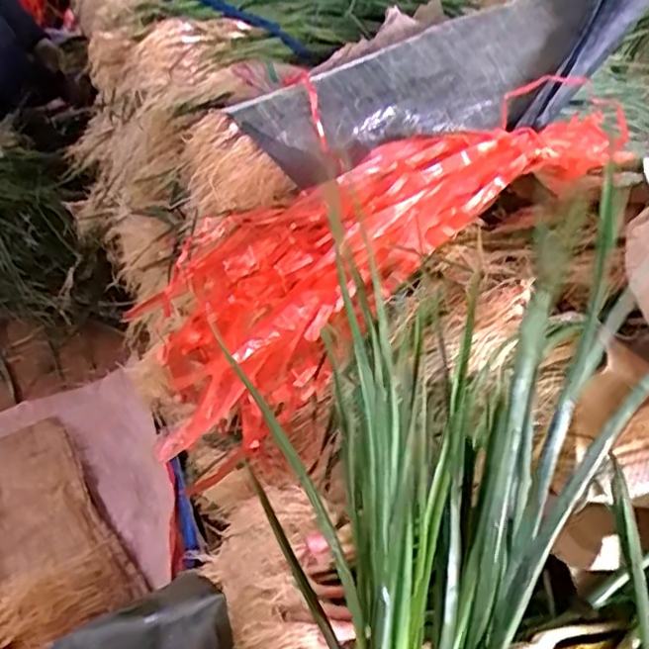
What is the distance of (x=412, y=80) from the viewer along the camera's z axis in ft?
2.32

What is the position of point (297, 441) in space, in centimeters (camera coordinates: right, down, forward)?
(-2.8, 12.2, 65.4)

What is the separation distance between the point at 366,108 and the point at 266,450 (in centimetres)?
39.9

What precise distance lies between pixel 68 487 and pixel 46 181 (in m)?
0.74

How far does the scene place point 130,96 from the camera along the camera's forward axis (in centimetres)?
107.0

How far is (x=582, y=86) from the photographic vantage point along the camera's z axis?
2.342 feet

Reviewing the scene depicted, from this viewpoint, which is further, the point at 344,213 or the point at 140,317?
the point at 140,317

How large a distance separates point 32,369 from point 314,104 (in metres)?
0.77

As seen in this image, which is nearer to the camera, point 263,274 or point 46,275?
point 263,274

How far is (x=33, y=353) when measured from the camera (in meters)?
1.19

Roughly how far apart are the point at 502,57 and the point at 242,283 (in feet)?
1.29

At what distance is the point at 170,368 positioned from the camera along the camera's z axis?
766 millimetres

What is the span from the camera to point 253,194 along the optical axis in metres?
0.74

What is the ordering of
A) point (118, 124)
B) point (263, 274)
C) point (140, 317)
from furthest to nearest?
point (118, 124) > point (140, 317) > point (263, 274)

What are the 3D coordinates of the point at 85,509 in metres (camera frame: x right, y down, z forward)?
(-0.322, 0.250, 0.850)

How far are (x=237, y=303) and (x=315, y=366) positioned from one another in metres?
0.13

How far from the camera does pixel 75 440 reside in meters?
0.95

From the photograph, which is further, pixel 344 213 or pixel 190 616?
pixel 344 213

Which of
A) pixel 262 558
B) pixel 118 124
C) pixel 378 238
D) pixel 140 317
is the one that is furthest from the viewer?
pixel 118 124

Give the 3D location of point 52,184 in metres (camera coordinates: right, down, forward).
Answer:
(-0.585, -0.302, 1.358)

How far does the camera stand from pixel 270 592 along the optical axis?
422 millimetres

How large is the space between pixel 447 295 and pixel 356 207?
133mm

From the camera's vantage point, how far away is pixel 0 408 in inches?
42.14
